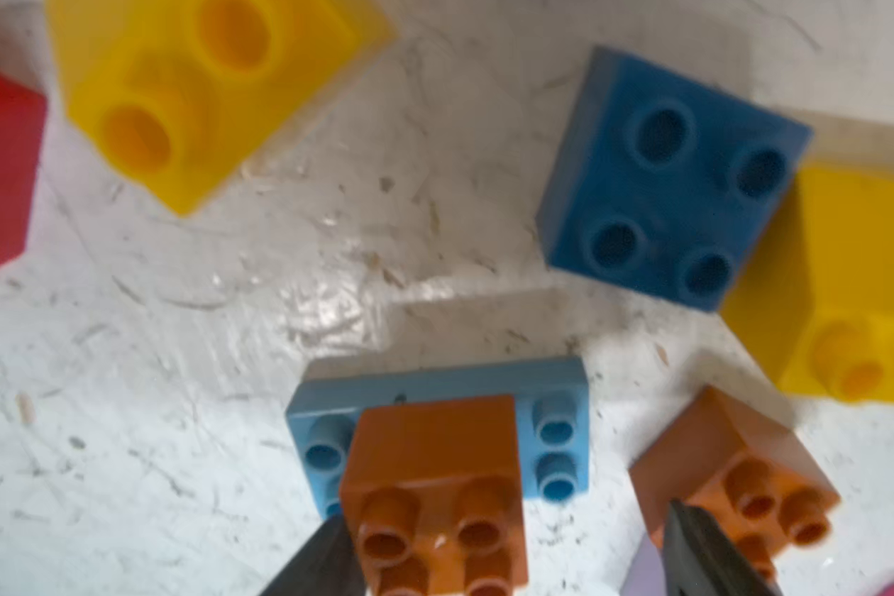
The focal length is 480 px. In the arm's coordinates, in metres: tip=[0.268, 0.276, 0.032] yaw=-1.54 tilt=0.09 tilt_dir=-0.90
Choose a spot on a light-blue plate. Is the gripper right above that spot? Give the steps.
Light-blue plate: at (555, 438)
Where the gripper would land: (511, 543)
Offset right in the image ≈ 0.010 m
Offset up in the image ≈ 0.014 m
Image right, in the arm's axes = (cos(yaw), sin(yaw)) = (cos(-1.54), sin(-1.54)) = (0.031, -1.000)
Image up, in the arm's axes = (-sin(yaw), cos(yaw)) = (1.000, 0.031)
Move = offset right * image right + offset up * image up = 0.010 * (0.031, -1.000) + 0.014 * (1.000, 0.031) = (0.014, -0.010) m
Target = tip + move = (0.268, 0.276) + (0.014, -0.010) = (0.282, 0.266) m
Length of the move = sqrt(0.014^2 + (-0.010)^2) = 0.017 m
Lined up (within 0.02 m)? 0.017 < 0.02, so yes
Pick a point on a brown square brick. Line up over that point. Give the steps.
Brown square brick: at (439, 482)
Where the gripper would land: (511, 543)
Offset right in the image ≈ -0.012 m
Offset up in the image ≈ 0.020 m
Image right, in the arm's axes = (cos(yaw), sin(yaw)) = (cos(-1.54), sin(-1.54)) = (0.031, -1.000)
Image up, in the arm's axes = (-sin(yaw), cos(yaw)) = (1.000, 0.031)
Move = offset right * image right + offset up * image up = -0.012 * (0.031, -1.000) + 0.020 * (1.000, 0.031) = (0.020, 0.013) m
Target = tip + move = (0.268, 0.276) + (0.020, 0.013) = (0.288, 0.289) m
Length of the move = sqrt(0.020^2 + 0.013^2) = 0.024 m
Already lined up (within 0.02 m)? 0.024 >= 0.02, so no
